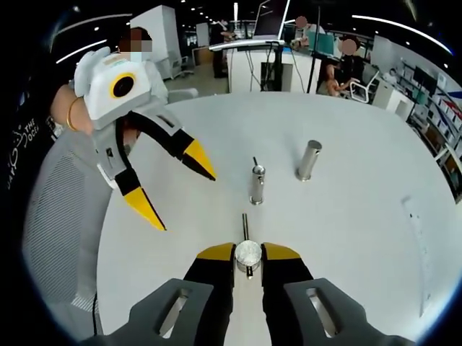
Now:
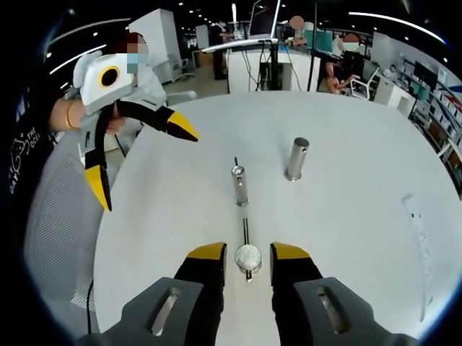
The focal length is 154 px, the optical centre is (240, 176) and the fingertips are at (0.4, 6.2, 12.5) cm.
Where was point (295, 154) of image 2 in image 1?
[308, 156]
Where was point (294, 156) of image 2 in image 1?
[306, 158]
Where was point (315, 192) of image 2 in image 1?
[324, 192]
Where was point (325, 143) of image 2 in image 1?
[331, 144]
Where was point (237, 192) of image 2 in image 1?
[253, 191]
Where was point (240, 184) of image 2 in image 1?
[261, 183]
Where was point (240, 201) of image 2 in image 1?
[254, 200]
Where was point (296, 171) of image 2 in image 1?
[307, 172]
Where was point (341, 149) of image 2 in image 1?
[346, 152]
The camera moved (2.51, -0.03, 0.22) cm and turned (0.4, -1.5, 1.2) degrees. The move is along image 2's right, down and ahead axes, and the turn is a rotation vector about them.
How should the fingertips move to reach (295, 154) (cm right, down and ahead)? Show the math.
Match in image 1: (308, 156)
Lens distortion: too large to triangulate
Depth ~ 18.5 cm
Right of the camera ~ 7.0 cm
Down from the camera ~ -2.8 cm
Offset = (right, down, depth) - fingertips = (7.0, -2.8, 18.5) - (0.4, 6.2, 12.5) = (6.6, -9.0, 6.0) cm
Would closing now pinch that exact spot? no
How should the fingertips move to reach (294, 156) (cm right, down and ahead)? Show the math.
Match in image 1: (306, 158)
Lens distortion: too large to triangulate
Depth ~ 19.0 cm
Right of the camera ~ 6.9 cm
Down from the camera ~ -2.6 cm
Offset = (right, down, depth) - fingertips = (6.9, -2.6, 19.0) - (0.4, 6.2, 12.5) = (6.5, -8.8, 6.5) cm
Would closing now pinch that exact spot? no
